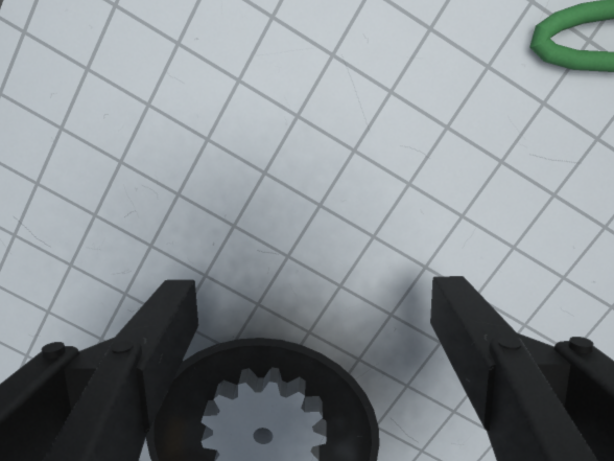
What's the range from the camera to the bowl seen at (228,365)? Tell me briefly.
It's 0.20m away.
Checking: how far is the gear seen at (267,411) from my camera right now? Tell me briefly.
Roughly 0.20m from the viewpoint.
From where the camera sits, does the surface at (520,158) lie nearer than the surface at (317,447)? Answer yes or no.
yes
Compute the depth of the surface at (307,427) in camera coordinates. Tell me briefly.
It's 0.20m away.
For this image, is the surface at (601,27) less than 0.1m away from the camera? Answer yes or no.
no
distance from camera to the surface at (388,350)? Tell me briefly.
Around 0.20m.
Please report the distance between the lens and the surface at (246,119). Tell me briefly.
It's roughly 0.18m from the lens.
